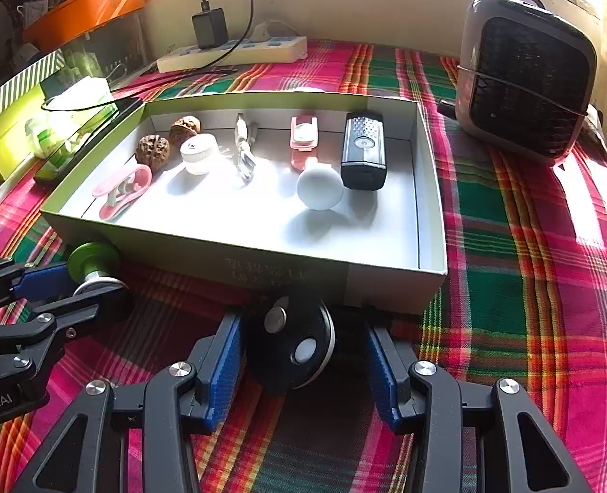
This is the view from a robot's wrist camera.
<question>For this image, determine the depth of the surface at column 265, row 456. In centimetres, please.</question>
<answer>9.6 cm.</answer>
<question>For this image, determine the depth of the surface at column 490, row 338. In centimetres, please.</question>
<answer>11.7 cm.</answer>
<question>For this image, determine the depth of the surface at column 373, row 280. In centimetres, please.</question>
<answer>11.1 cm.</answer>
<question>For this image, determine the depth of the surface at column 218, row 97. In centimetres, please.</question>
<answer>21.5 cm.</answer>
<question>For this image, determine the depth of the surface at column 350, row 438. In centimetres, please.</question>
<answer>9.9 cm.</answer>
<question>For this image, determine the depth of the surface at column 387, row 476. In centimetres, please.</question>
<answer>8.7 cm.</answer>
